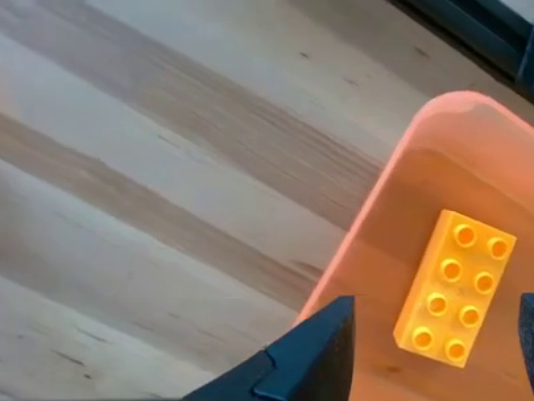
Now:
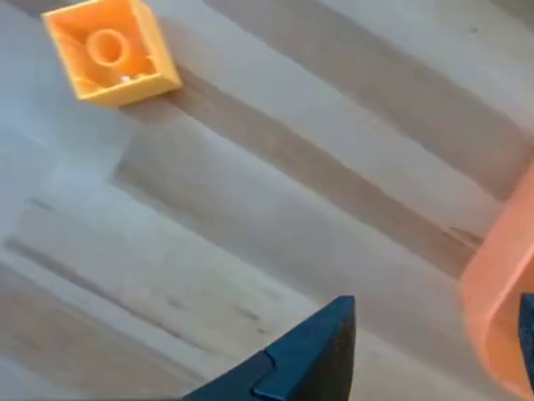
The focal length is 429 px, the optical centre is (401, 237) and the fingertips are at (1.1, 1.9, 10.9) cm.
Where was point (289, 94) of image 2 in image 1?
[98, 126]
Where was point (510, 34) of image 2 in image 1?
[346, 59]
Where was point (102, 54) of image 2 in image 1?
out of view
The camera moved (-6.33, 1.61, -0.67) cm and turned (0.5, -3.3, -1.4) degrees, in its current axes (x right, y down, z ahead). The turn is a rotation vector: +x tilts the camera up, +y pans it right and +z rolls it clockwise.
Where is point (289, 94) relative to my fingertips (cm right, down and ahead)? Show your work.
Match in image 1: (98, 126)
Lens distortion: small
Without the rotation = (98, 126) rotated by (-0.5, 3.3, 1.4) degrees = (137, 127)
Parallax in x = 137 - 289 = -152 px
Pixels from centre = 137 - 401 = -264 px
Depth = (focal length * move right - pixels from centre * move ahead) / parallax = (429 * (-6.33) - (-264) * (-0.67)) / (-152) = (-2715.57 - 176.88) / (-152) = -2892.45 / (-152) = 19.0 cm
Right of the camera = (x - centre x) * depth / focal length = (289 - 401) * 19.0 / 429 = -5.0 cm
Down from the camera = (y - centre y) * depth / focal length = (94 - 237) * 19.0 / 429 = -6.3 cm
Offset = (right, down, depth) - fingertips = (-5.0, -6.3, 19.0) - (1.1, 1.9, 10.9) = (-6.1, -8.2, 8.1) cm
If I closed now, would that point be between the fingertips? no
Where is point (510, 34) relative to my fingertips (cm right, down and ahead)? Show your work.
Match in image 1: (346, 59)
Lens distortion: small
Without the rotation = (346, 59) rotated by (-0.5, 3.3, 1.4) degrees = (375, 63)
Parallax in x = 375 - 510 = -135 px
Pixels from centre = 375 - 401 = -26 px
Depth = (focal length * move right - pixels from centre * move ahead) / parallax = (429 * (-6.33) - (-26) * (-0.67)) / (-135) = (-2715.57 - 17.42) / (-135) = -2732.99 / (-135) = 20.2 cm
Right of the camera = (x - centre x) * depth / focal length = (510 - 401) * 20.2 / 429 = 5.1 cm
Down from the camera = (y - centre y) * depth / focal length = (34 - 237) * 20.2 / 429 = -9.6 cm
Offset = (right, down, depth) - fingertips = (5.1, -9.6, 20.2) - (1.1, 1.9, 10.9) = (4.0, -11.5, 9.3) cm
If I closed now, would that point be between the fingertips? no
